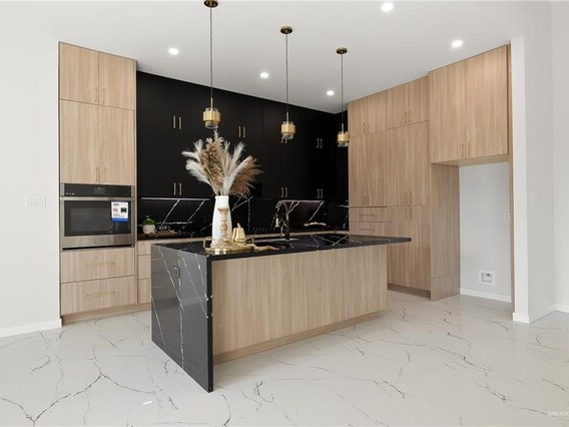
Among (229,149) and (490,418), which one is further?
(229,149)

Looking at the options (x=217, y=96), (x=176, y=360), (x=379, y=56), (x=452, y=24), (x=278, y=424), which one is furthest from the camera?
(x=217, y=96)

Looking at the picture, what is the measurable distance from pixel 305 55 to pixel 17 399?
12.9ft

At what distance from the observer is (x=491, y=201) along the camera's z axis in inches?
181

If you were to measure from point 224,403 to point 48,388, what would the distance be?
46.2 inches

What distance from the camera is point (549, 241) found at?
3979mm

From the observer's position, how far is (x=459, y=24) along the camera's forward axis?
3436 millimetres

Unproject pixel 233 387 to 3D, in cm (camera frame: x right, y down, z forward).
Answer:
(-32, 111, 231)

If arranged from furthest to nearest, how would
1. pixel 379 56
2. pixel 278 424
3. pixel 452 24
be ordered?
pixel 379 56 → pixel 452 24 → pixel 278 424

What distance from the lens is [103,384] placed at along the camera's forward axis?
2.35 m

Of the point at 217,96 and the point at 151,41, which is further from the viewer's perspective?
the point at 217,96

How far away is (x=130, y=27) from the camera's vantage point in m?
3.42

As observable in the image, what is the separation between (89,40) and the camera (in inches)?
144

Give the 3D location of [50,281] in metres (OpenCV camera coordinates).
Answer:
(-2.31, 0.67, 3.58)

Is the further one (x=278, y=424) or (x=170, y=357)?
(x=170, y=357)

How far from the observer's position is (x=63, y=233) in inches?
144

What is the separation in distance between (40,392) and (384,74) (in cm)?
468

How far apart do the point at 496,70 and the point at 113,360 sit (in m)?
4.58

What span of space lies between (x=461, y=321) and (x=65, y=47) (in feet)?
16.0

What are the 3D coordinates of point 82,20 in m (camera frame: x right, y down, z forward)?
(-1.84, -1.76, 3.30)

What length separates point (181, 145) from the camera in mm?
4793

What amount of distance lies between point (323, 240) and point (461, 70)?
8.81ft

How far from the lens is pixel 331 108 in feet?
20.1
